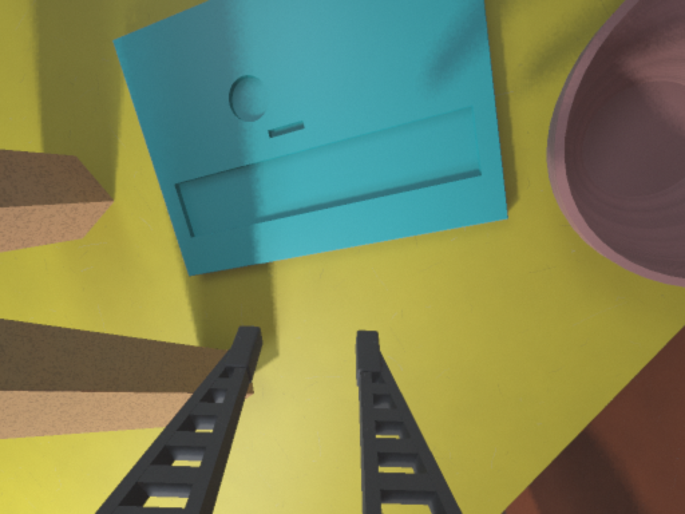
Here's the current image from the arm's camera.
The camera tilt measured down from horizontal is 73°.
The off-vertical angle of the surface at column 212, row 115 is 90°.
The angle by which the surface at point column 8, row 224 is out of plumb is 0°.
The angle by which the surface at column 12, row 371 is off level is 90°.
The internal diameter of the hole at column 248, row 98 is 26 mm.
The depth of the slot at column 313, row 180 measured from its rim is 4 mm.
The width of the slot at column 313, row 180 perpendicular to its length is 37 mm.
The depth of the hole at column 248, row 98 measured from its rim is 4 mm.
